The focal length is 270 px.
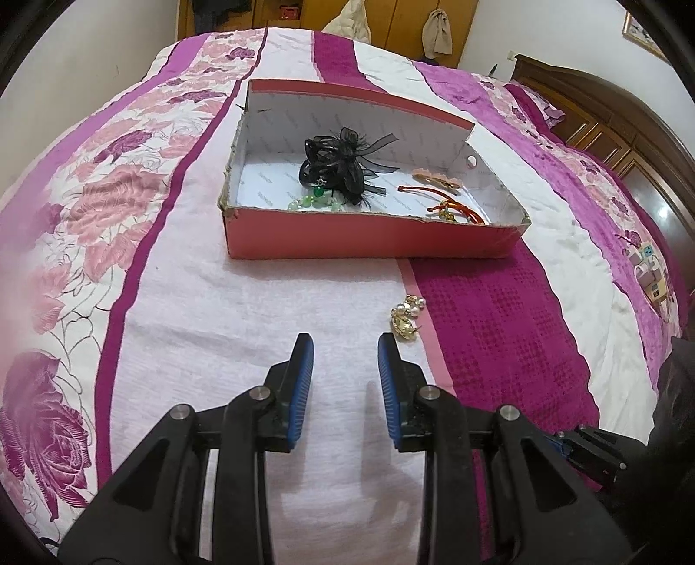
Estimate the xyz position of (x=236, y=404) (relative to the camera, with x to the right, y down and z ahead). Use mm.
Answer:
(-32, 39, 70)

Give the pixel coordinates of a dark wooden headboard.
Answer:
(616,126)

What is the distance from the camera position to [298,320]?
6.21 inches

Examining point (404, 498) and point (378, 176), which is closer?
point (404, 498)

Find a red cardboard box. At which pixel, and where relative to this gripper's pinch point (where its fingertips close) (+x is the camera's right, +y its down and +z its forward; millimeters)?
(373,237), offset (21, -62, 47)

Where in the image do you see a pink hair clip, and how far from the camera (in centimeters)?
(436, 178), 29.1 centimeters

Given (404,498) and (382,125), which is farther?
(382,125)

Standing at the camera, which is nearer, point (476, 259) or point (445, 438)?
point (445, 438)

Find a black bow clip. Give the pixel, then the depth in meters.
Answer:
[342,165], 0.218 meters

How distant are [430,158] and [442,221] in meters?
0.19

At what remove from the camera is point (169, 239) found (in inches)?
6.83

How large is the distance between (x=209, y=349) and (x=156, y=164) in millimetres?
214

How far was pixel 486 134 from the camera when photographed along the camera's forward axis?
1.808ft

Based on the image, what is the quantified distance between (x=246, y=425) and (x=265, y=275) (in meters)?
0.12

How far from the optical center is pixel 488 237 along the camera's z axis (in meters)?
0.20

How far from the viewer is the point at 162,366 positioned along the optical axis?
12.0cm

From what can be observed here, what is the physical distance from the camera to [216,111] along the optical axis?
12.54 inches

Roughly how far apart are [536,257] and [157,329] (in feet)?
1.20

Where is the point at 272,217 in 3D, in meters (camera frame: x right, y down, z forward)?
(-0.041, -0.034, 0.150)

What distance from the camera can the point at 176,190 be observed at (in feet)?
0.67

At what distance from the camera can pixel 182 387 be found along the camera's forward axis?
117 millimetres
